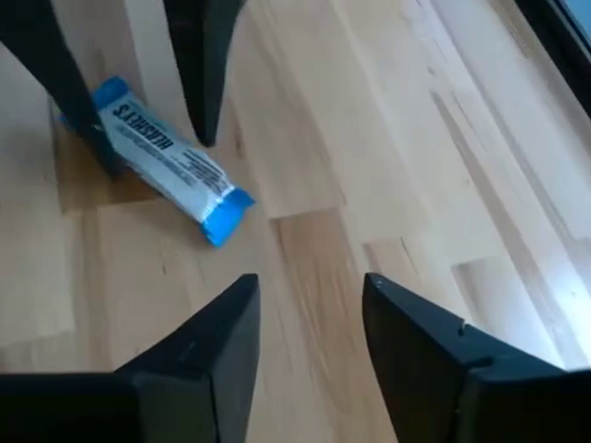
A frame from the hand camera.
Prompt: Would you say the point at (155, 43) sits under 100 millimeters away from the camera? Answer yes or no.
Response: no

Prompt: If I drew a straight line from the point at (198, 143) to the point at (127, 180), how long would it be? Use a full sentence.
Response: The segment joining the point at (198, 143) and the point at (127, 180) has a length of 39 millimeters.

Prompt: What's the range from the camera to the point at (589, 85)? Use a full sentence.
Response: In camera coordinates, the point at (589, 85) has a depth of 313 millimeters.

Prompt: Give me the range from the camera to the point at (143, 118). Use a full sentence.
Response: Along the camera's viewing axis, the point at (143, 118) is 180 millimeters out.

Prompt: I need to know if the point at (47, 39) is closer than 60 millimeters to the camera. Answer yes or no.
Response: no

